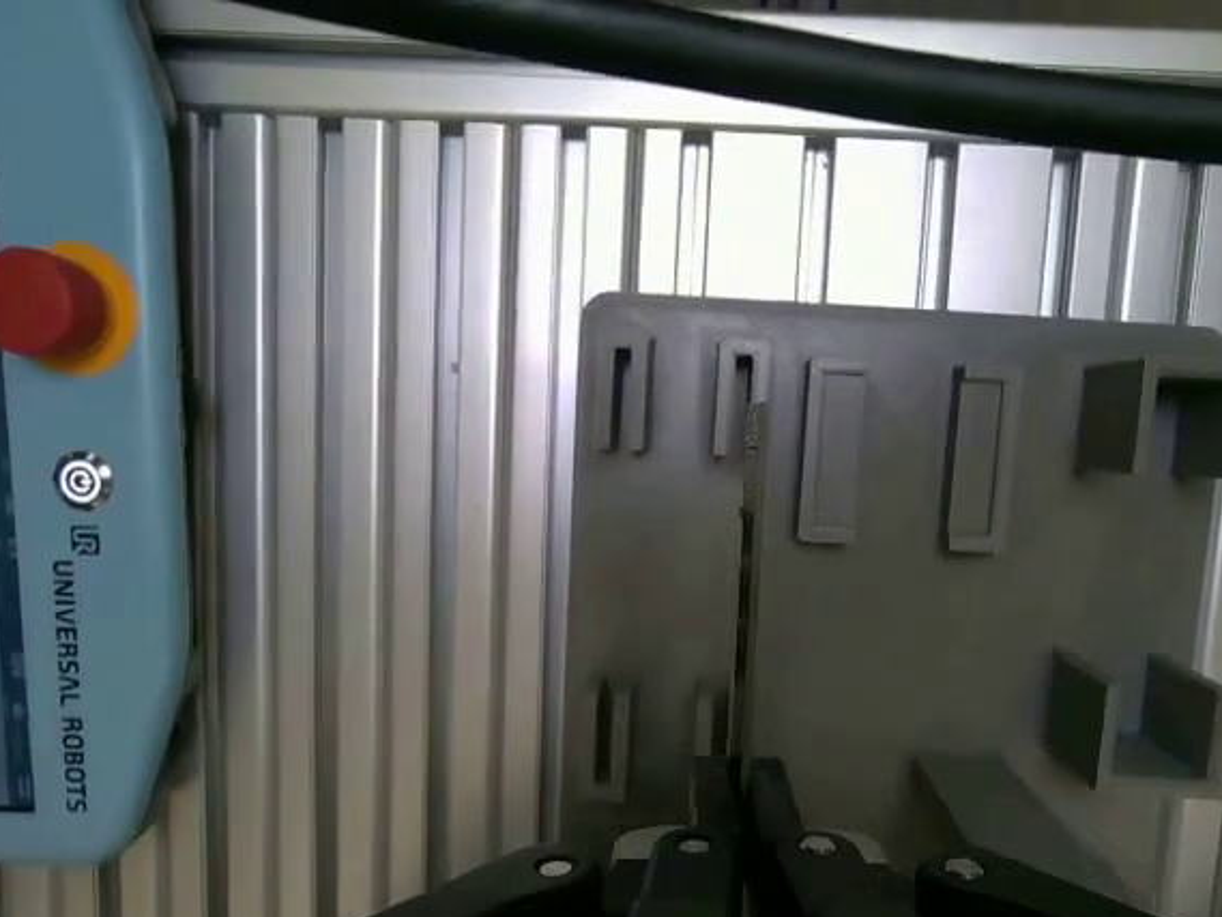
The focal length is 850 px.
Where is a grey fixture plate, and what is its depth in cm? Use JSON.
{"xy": [939, 546], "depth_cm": 27.4}
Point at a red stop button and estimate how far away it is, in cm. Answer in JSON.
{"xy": [46, 306], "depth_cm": 22.3}
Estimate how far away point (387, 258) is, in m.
0.279
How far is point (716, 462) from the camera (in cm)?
27.3
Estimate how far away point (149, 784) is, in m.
0.264
